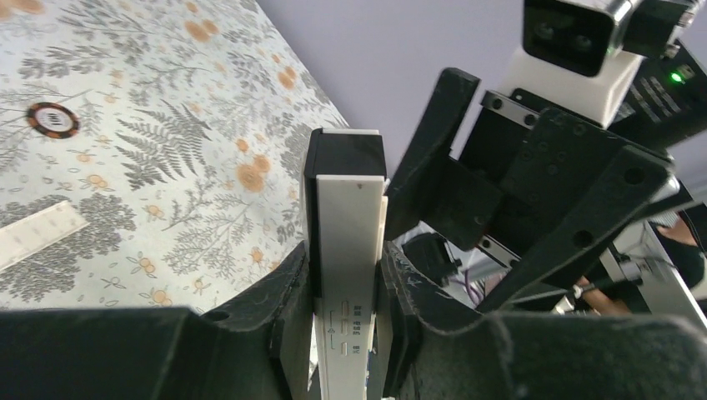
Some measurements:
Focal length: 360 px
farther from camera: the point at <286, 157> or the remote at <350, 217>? point at <286, 157>
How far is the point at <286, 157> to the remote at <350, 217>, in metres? 0.515
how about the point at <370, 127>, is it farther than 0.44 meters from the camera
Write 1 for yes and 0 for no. 1
